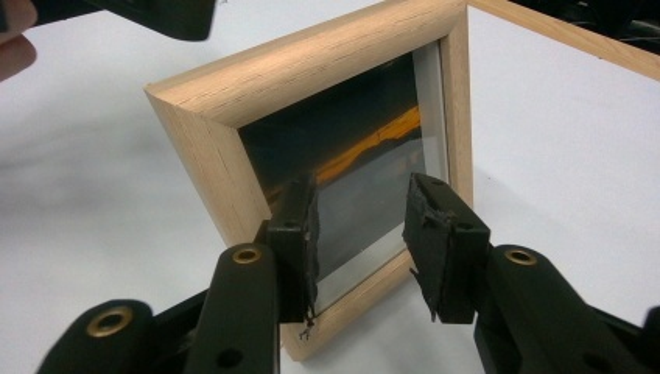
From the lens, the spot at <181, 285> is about 179 millimeters away.
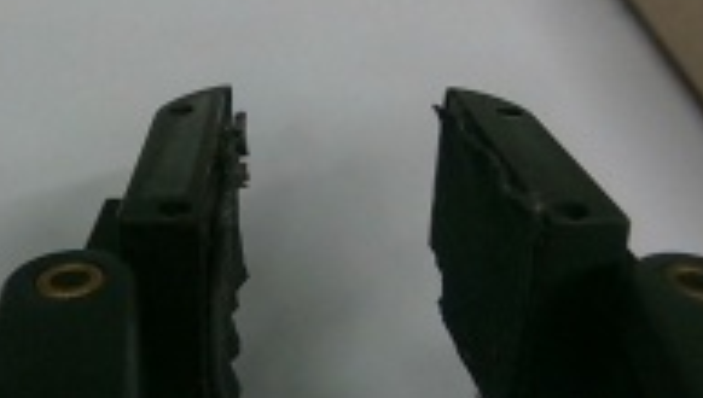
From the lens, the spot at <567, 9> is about 172 millimeters away.
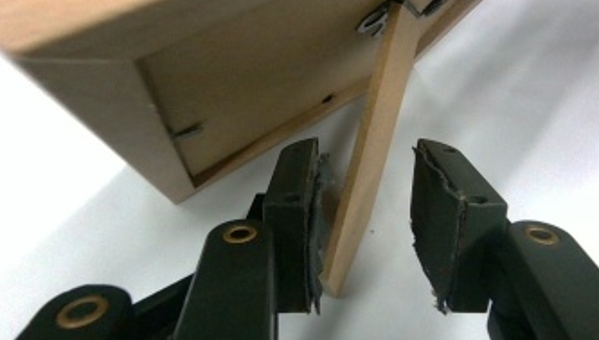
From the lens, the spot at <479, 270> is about 70 millimeters away.
